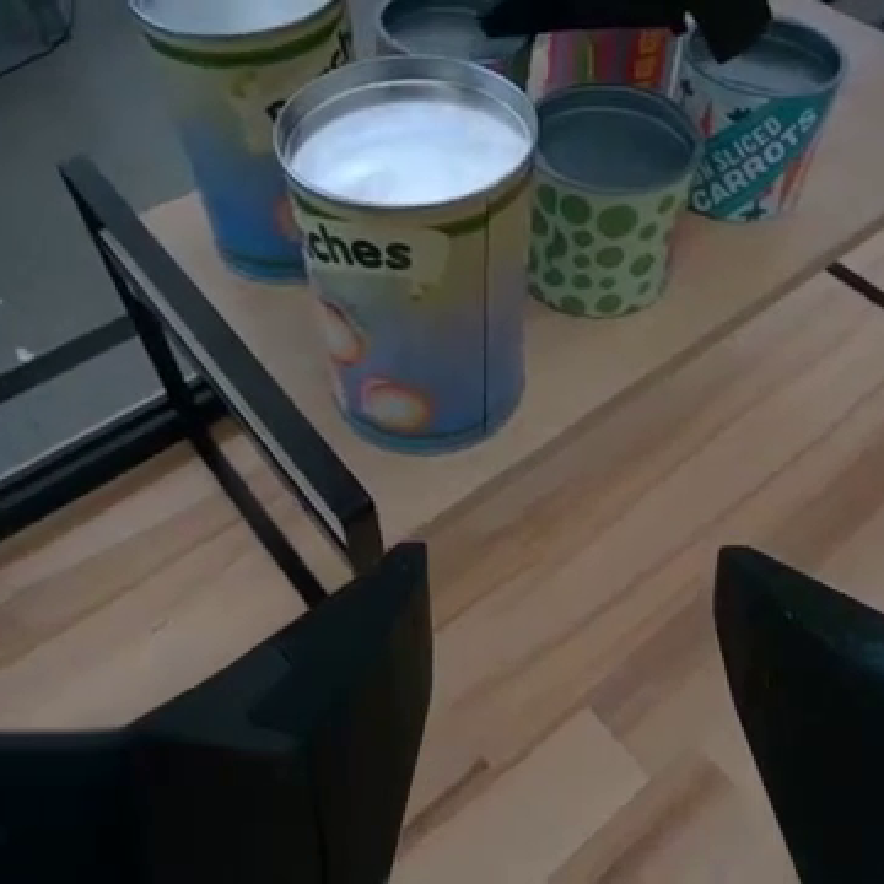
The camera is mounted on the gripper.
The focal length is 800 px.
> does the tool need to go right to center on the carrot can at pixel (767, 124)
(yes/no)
yes
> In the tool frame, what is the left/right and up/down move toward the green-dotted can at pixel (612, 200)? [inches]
right: 0.8 in; up: 1.7 in
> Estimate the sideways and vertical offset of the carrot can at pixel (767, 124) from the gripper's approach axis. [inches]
right: 3.3 in; up: 2.7 in
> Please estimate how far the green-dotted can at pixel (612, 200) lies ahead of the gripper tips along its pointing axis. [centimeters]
16.8 cm
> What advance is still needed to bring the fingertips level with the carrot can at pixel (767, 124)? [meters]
0.223 m
